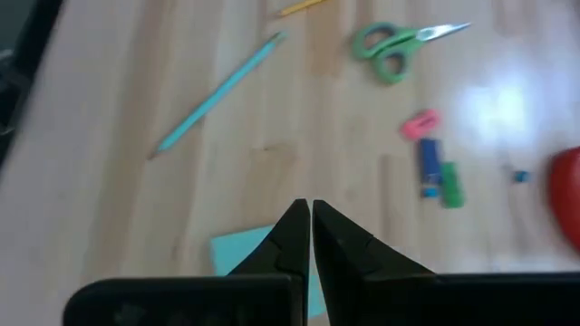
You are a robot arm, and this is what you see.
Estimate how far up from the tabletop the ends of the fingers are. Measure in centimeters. I'd estimate 15.7 cm.
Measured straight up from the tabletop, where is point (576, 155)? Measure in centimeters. Its height is 2.4 cm.
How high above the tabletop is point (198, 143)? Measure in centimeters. Its height is 0.0 cm.
